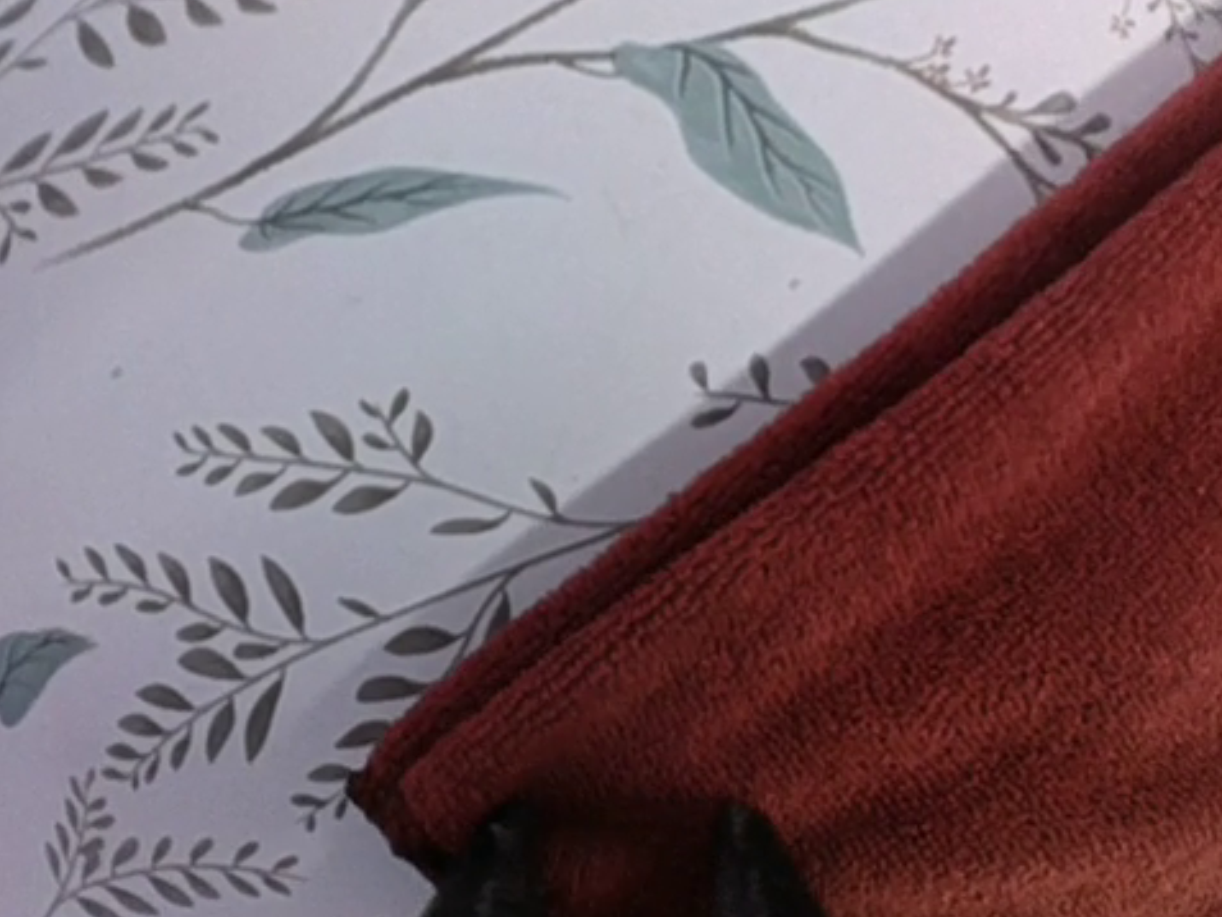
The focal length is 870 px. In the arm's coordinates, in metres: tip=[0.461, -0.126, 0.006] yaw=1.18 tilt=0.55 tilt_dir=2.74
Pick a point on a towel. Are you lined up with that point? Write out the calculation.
Towel: pixel (1054, 626)
Spot straight below the gripper: (625, 844)
Error right in the picture: about 0.050 m
Error up in the picture: about 0.025 m
Picture right, in the arm's axes = (cos(yaw), sin(yaw)) = (cos(1.18), sin(1.18)) = (0.381, 0.925)
Picture up, in the arm's axes = (-sin(yaw), cos(yaw)) = (-0.925, 0.381)
Move = error right * picture right + error up * picture up = 0.050 * (0.381, 0.925) + 0.025 * (-0.925, 0.381) = (-0.004, 0.056) m
Goal = tip + move = (0.461, -0.126) + (-0.004, 0.056) = (0.457, -0.070) m
Length of the move = sqrt((-0.004)^2 + 0.056^2) = 0.056 m
Lined up (within 0.02 m)? 0.056 >= 0.02, so no
